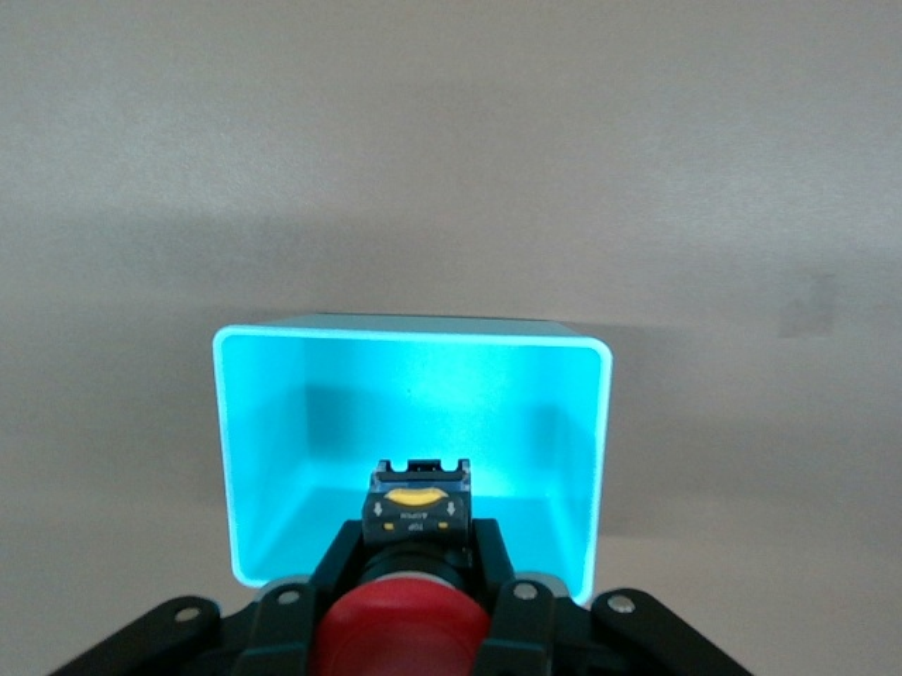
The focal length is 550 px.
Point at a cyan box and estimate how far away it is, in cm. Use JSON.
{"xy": [327, 395], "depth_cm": 27.6}
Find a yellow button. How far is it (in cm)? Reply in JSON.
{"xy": [402, 496], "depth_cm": 14.1}
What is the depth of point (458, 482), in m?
0.15
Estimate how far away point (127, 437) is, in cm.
29.0
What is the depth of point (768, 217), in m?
0.24
